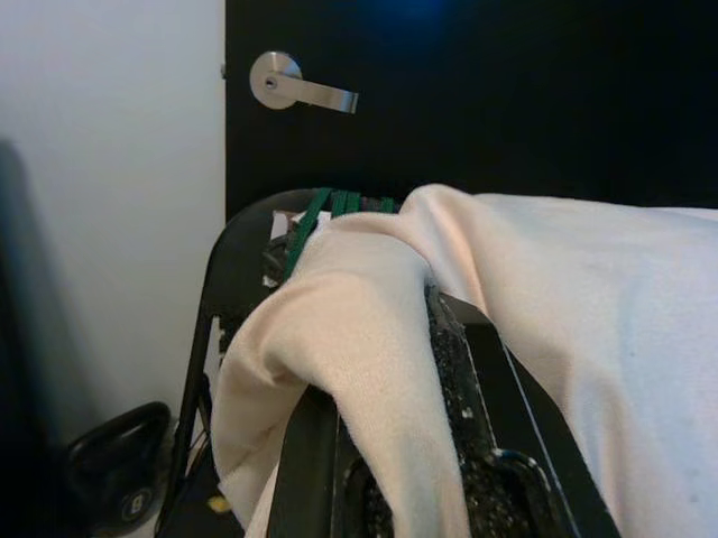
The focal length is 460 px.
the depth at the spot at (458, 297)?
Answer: About 10.7 centimetres.
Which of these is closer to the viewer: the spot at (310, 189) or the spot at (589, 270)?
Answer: The spot at (589, 270).
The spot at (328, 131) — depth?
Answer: About 59.6 centimetres.
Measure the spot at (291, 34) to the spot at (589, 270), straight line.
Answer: About 54.6 centimetres.
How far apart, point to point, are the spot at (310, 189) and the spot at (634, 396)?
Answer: About 55.4 centimetres.
